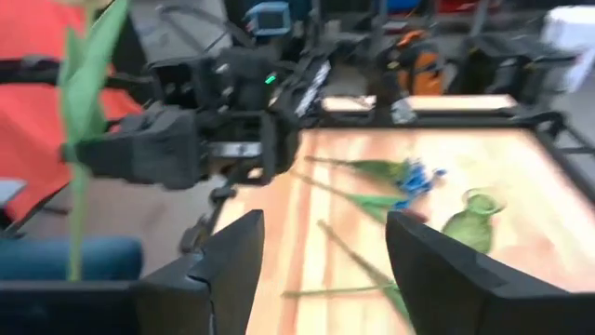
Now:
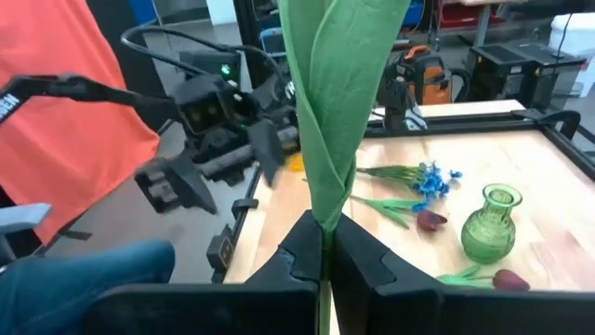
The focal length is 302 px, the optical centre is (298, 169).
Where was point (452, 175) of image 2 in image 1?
[436, 173]
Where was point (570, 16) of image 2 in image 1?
[571, 8]
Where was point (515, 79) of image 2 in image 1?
[507, 72]
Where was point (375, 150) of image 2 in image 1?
[360, 142]
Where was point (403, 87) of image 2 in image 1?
[394, 75]
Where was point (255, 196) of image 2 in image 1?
[233, 187]
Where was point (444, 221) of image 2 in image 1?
[426, 219]
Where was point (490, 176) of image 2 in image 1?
[474, 175]
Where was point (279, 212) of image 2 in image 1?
[258, 203]
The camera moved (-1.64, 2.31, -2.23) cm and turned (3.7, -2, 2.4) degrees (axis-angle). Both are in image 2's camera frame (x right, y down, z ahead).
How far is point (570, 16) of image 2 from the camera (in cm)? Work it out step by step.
Match in image 1: (571, 8)
Lens distortion: small
With the camera's turn undone = (571, 8) rotated by (-3.7, 2, -2.4) degrees = (574, 16)
Parallax in x = 574 - 570 = 4 px, too small to triangulate
Depth ~ 225.9 cm
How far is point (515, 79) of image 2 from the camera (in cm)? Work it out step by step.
Match in image 1: (507, 72)
Lens distortion: small
With the camera's turn undone = (507, 72) rotated by (-3.7, 2, -2.4) degrees = (515, 82)
Parallax in y = 82 - 79 = 3 px, too small to triangulate
Depth ~ 205.2 cm
